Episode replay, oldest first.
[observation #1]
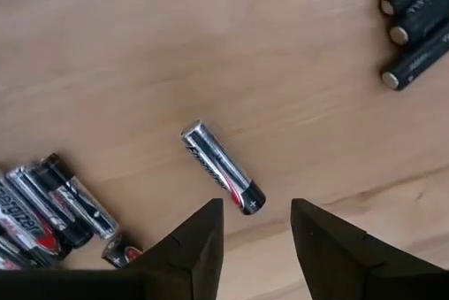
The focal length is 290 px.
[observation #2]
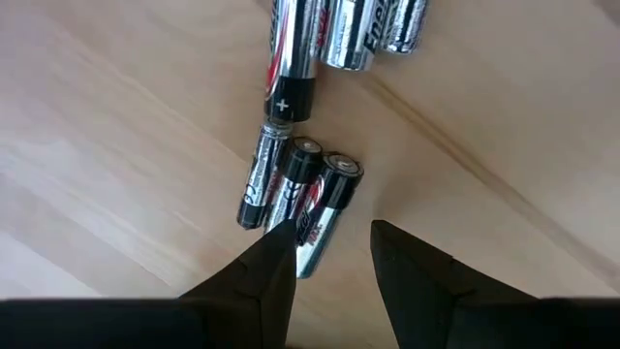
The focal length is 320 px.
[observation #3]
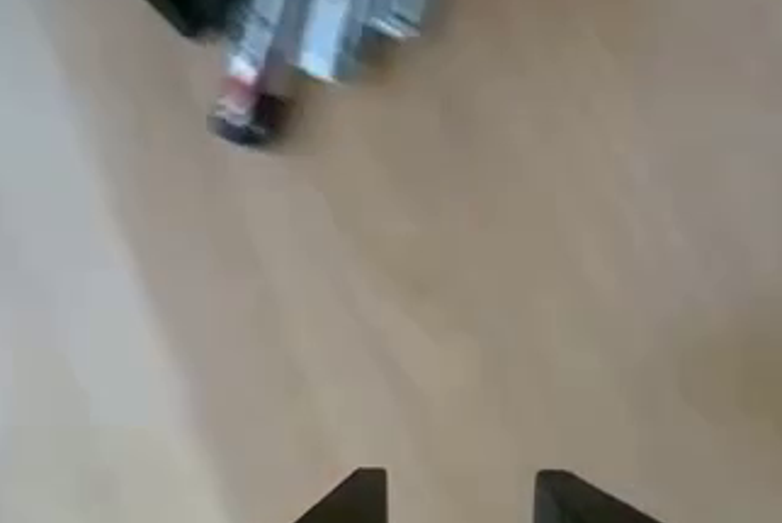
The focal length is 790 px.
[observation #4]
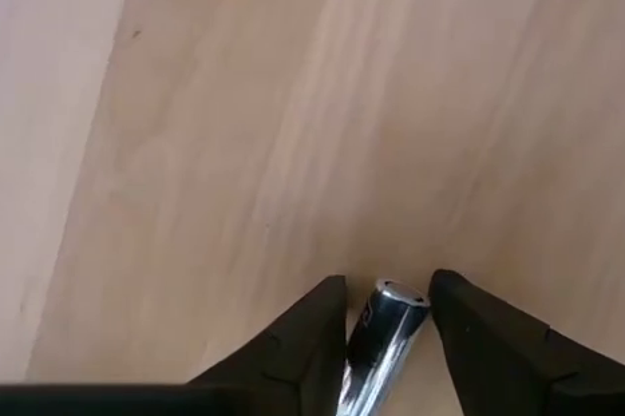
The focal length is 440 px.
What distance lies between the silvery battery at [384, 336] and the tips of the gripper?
about 2.5 centimetres
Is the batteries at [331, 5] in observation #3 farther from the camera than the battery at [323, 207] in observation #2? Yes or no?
yes
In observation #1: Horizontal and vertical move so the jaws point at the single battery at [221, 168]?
left by 1.4 centimetres, then up by 1.0 centimetres
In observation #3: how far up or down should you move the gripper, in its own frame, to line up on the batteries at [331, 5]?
up by 6.9 centimetres
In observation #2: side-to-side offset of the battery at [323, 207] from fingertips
left by 0.7 centimetres
